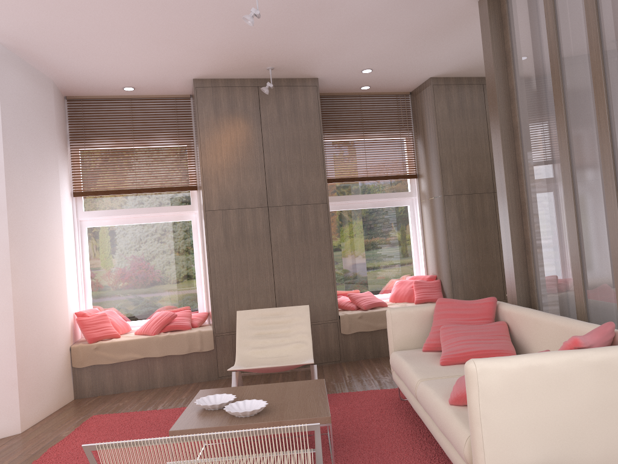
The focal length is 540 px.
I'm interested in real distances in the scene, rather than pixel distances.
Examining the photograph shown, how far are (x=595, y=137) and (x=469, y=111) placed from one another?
11.9 feet

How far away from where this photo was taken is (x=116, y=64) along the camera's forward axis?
5226 mm

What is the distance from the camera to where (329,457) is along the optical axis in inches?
126

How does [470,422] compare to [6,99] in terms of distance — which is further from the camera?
[6,99]

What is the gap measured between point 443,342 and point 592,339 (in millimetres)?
1469

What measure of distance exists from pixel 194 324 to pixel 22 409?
192 centimetres

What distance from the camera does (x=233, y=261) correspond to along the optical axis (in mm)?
5790

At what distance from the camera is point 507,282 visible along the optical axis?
4.38 m

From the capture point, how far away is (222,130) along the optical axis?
19.2 ft

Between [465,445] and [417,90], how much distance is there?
536 centimetres

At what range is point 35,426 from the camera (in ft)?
14.8

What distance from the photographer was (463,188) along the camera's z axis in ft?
21.3

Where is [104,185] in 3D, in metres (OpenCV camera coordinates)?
(-2.36, -0.54, 6.15)

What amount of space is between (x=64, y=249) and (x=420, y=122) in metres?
4.42

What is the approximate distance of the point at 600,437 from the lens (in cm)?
215

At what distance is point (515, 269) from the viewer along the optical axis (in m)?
4.23

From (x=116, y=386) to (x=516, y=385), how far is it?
4.41 meters

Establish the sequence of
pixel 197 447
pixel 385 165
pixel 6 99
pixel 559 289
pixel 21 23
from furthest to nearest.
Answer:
pixel 385 165, pixel 6 99, pixel 21 23, pixel 559 289, pixel 197 447

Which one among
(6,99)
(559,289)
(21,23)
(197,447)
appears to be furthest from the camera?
(6,99)

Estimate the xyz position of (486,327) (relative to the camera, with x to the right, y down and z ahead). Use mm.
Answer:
(1256, 674, 3796)

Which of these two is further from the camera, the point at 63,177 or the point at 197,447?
the point at 63,177

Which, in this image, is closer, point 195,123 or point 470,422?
point 470,422

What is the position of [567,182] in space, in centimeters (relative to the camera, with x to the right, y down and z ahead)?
(164, -31, 340)
